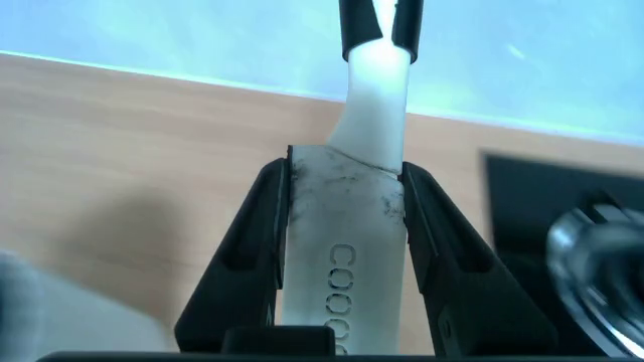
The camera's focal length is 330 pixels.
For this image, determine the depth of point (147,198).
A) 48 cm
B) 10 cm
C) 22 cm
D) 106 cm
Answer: A
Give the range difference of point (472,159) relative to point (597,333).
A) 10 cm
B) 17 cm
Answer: B
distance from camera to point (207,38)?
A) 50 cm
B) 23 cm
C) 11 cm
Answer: A
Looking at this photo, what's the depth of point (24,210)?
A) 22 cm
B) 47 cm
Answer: B
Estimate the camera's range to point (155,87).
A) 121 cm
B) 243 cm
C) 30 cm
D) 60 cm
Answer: D
